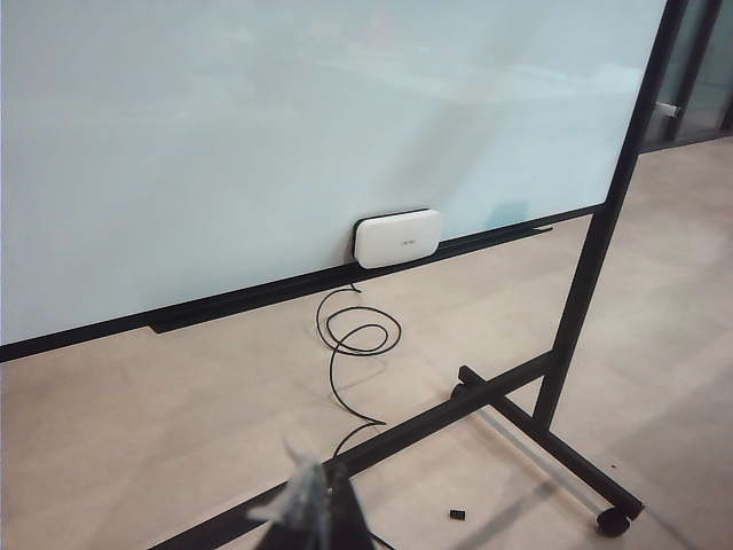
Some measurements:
The remaining forward travel before the fingers are even with the whiteboard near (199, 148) is 41.3 centimetres.
For alignment with the whiteboard, the direction of travel is left.
